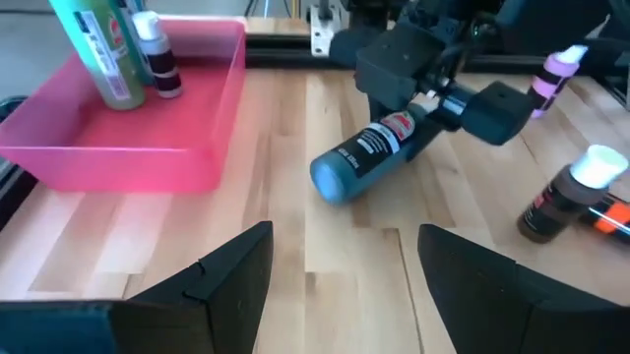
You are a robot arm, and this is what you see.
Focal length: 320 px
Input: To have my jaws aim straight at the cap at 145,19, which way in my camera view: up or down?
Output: up
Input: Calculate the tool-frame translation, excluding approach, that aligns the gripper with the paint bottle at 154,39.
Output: left 19.9 centimeters, then up 8.3 centimeters
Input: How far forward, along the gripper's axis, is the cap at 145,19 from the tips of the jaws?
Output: 29.3 centimeters
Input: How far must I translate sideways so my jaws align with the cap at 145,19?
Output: left 20.3 centimeters
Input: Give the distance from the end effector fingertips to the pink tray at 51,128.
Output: 36.1 centimeters
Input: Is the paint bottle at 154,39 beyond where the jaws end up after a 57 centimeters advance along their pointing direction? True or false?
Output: false
